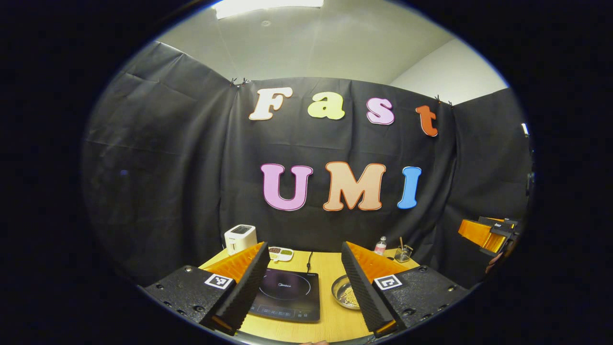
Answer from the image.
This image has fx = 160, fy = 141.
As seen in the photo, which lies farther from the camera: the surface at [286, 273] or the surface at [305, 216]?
surface at [305, 216]
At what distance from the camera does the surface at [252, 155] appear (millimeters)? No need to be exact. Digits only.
939
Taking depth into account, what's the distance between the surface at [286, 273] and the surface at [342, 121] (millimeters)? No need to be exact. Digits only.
979
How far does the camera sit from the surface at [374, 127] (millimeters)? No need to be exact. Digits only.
854
